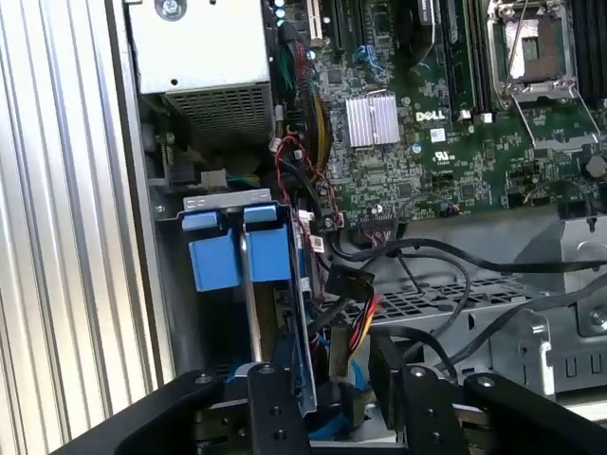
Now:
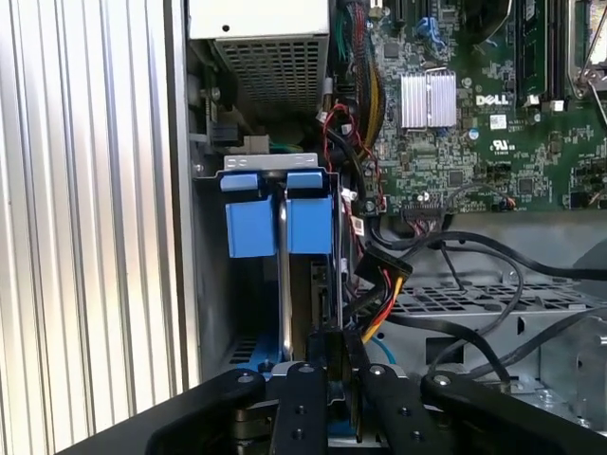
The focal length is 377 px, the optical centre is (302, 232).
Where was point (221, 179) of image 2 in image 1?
[182, 220]
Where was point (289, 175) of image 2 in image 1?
[246, 211]
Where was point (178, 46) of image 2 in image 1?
[131, 101]
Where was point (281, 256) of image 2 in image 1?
[245, 285]
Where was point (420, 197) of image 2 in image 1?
[374, 210]
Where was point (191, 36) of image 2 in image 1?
[142, 91]
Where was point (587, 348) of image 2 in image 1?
[525, 336]
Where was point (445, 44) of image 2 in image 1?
[382, 68]
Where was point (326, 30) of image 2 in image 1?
[267, 78]
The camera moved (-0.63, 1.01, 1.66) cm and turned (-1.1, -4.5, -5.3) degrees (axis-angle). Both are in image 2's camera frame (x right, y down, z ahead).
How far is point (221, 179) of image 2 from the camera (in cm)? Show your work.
Match in image 1: (182, 220)
Lens distortion: small
Corrected for the turn = (182, 220) rotated by (1.1, 4.5, 5.3) degrees = (216, 204)
Shift in y = 204 - 179 = 25 px
Pixels from centre = 204 - 232 = -28 px
Depth = (focal length * move down - pixels from centre * move ahead) / shift = (377 * 1.01 - (-28) * 1.66) / 25 = (380.77 - (-46.48)) / 25 = 427.25 / 25 = 17.1 cm
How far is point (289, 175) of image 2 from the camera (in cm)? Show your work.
Match in image 1: (246, 211)
Lens distortion: small
Corrected for the turn = (246, 211) rotated by (1.1, 4.5, 5.3) degrees = (278, 200)
Shift in y = 200 - 175 = 25 px
Pixels from centre = 200 - 232 = -32 px
Depth = (focal length * move down - pixels from centre * move ahead) / shift = (377 * 1.01 - (-32) * 1.66) / 25 = (380.77 - (-53.12)) / 25 = 433.89 / 25 = 17.4 cm
